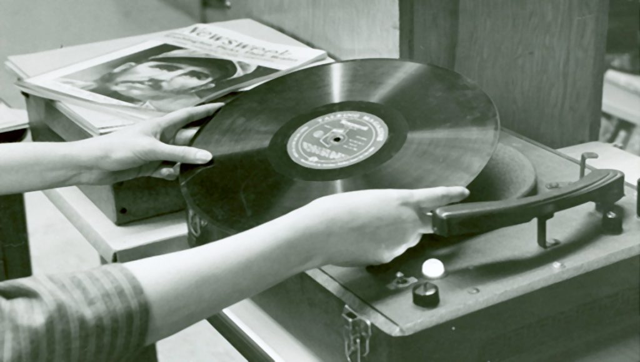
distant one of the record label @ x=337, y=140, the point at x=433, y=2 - The point at x=433, y=2.
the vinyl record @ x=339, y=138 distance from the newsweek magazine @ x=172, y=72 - 30.7 cm.
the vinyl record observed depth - 111.4 cm.
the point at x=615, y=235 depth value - 101.1 cm.
